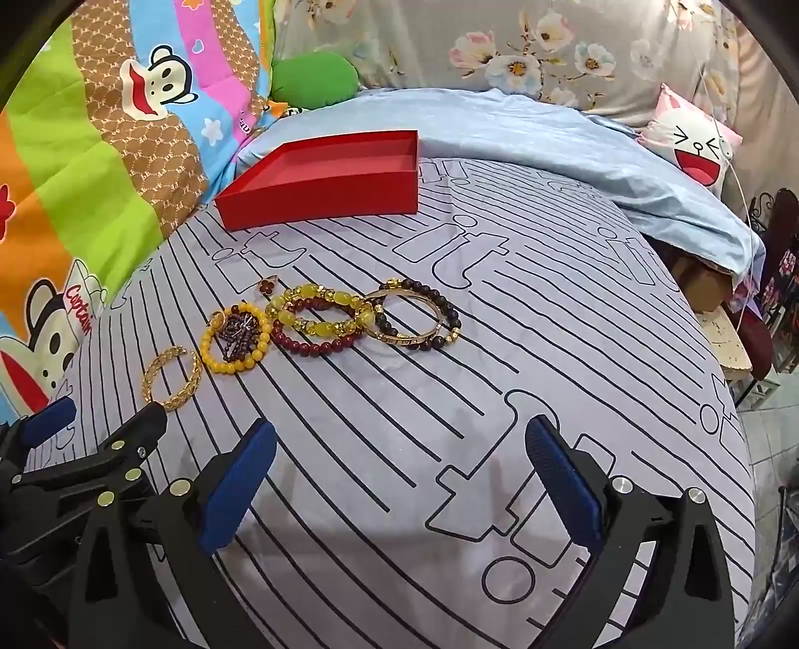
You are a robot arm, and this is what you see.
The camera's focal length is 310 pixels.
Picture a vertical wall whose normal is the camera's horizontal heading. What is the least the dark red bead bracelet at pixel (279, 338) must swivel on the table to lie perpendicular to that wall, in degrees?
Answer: 77
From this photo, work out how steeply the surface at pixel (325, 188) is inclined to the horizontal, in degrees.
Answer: 89
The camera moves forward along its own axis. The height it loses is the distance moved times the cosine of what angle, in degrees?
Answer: 43
